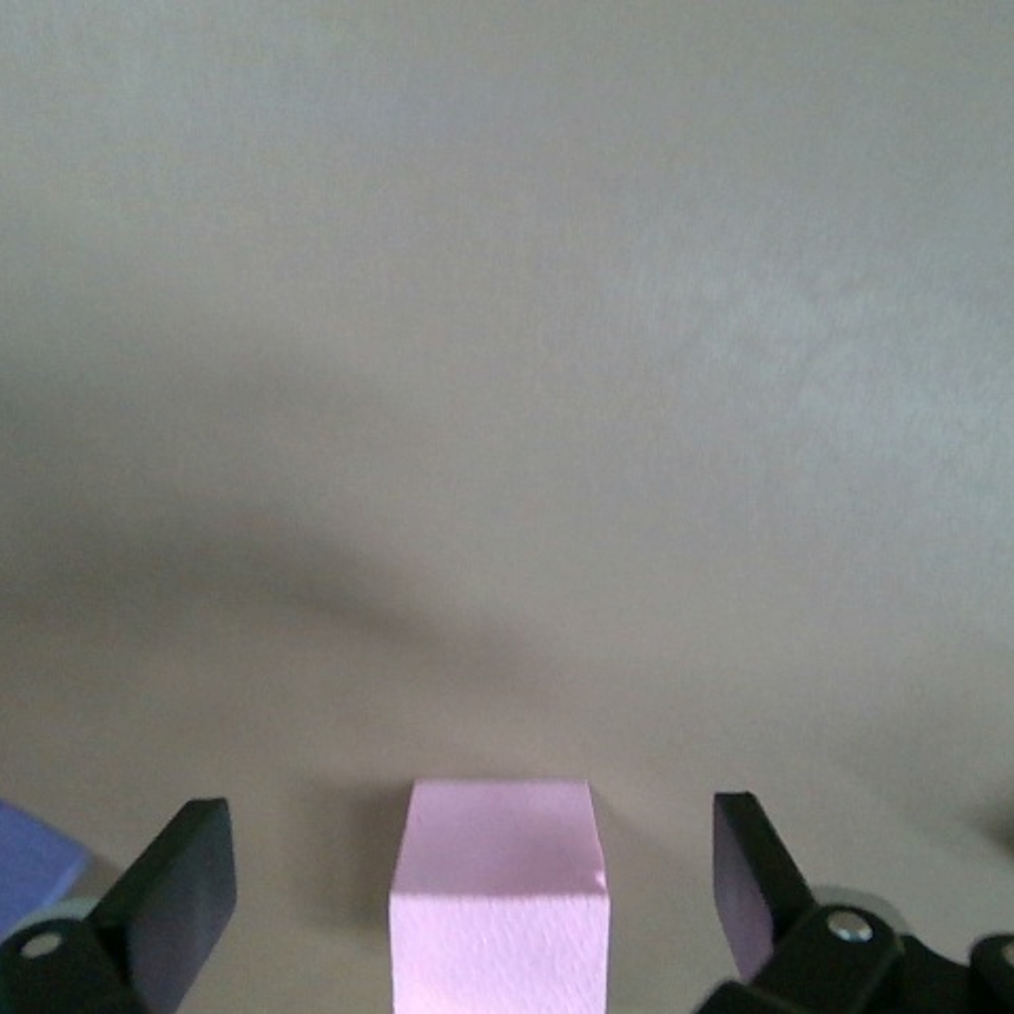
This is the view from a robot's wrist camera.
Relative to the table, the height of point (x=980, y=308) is 0.0 in.
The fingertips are 4.2 in off the table.
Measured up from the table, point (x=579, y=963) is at 2.5 in.
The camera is 10.2 in above the table.
